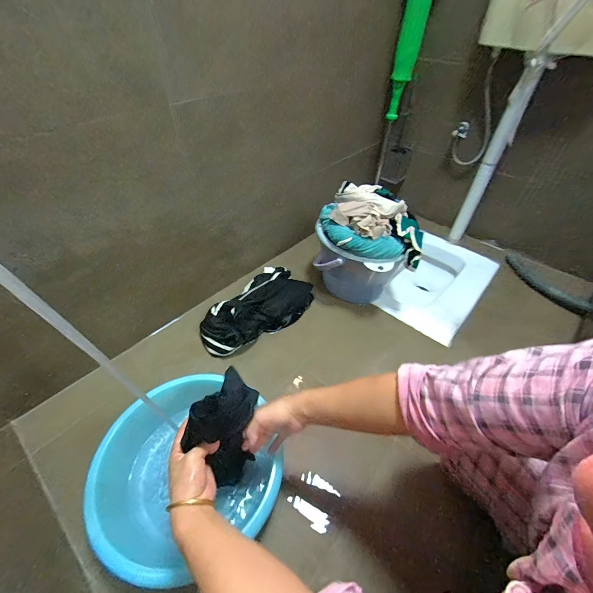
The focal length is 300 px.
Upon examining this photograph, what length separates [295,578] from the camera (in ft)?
1.023

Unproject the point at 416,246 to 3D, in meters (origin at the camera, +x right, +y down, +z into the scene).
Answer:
(0.322, -0.134, 0.807)

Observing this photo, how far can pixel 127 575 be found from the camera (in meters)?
0.445

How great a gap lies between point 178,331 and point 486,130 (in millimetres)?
1221

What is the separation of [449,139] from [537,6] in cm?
37.0

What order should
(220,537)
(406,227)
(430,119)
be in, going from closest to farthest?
1. (220,537)
2. (406,227)
3. (430,119)

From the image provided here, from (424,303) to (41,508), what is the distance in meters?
1.342

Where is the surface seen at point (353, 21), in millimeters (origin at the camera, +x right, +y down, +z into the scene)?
(129, -623, 682)

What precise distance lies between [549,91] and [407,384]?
106.7 cm

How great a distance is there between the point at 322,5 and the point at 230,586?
3.316ft

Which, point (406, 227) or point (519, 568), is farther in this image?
point (406, 227)

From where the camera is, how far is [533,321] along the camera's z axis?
104.3cm

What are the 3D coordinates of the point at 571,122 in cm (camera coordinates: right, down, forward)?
(86.8, -55.0, 95.1)

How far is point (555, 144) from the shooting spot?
1.011 metres

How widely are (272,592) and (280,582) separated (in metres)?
0.016

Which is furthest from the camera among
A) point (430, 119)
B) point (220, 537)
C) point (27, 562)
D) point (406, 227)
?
point (430, 119)

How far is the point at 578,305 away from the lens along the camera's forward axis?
1029 millimetres

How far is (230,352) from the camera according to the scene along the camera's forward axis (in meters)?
0.854

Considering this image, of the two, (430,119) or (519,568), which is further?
(430,119)

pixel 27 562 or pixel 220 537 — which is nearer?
pixel 220 537

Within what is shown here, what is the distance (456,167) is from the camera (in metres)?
1.156

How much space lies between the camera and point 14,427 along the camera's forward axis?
26.15 inches

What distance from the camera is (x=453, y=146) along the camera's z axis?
3.622 ft
